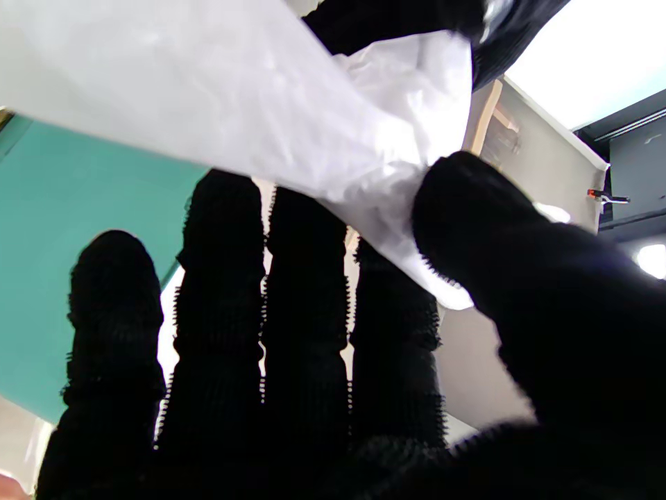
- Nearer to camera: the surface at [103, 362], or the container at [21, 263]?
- the surface at [103, 362]
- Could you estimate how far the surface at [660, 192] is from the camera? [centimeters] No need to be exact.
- 248 cm
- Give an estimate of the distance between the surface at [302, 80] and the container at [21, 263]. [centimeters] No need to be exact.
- 25 cm
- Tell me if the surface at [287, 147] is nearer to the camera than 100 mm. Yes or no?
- yes
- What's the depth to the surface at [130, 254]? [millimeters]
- 94 mm
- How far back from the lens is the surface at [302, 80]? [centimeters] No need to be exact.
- 8 cm
